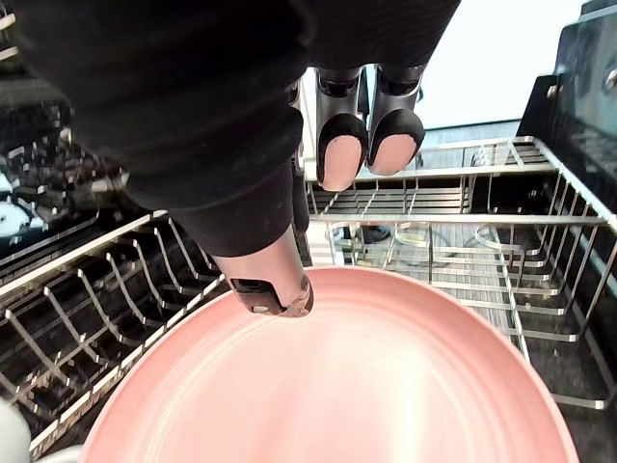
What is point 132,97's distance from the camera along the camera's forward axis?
4.5 cm

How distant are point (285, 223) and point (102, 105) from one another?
0.04m

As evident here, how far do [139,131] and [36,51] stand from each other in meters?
0.02

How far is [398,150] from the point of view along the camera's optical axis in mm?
123

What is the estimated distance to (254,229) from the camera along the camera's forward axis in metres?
0.07

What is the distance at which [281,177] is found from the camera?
66 mm

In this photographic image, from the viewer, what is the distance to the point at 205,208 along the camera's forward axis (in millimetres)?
62

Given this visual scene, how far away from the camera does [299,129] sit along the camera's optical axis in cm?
6.3

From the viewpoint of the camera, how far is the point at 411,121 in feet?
0.37

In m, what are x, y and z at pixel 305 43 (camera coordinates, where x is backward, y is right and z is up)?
(-0.054, 0.001, 0.037)

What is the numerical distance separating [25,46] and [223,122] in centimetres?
2.8

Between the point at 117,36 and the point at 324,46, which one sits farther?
the point at 324,46

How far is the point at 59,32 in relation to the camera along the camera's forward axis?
1.47 inches

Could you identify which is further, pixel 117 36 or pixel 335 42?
pixel 335 42

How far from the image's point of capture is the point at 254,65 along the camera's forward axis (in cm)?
4.9

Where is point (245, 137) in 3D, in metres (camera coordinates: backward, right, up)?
(-0.056, -0.011, 0.020)

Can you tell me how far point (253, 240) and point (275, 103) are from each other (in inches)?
1.20

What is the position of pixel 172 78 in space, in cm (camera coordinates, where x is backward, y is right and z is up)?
(-4.5, -2.0, 2.5)
